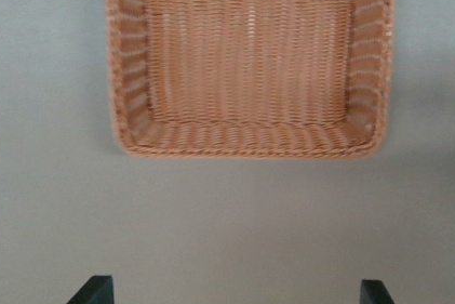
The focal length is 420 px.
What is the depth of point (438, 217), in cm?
65.1
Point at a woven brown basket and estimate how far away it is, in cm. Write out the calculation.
Position in the image: (246, 53)
Opposite edges: (111, 51), (391, 53)
Apparent span = sqrt((391 - 111)^2 + (53 - 51)^2) = 280 px
True span ≈ 34.1 cm
Depth = focal length * true span / apparent span = 420 * 34.1 / 280 = 51.1 cm
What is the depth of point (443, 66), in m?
0.603
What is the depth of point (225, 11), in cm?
55.1
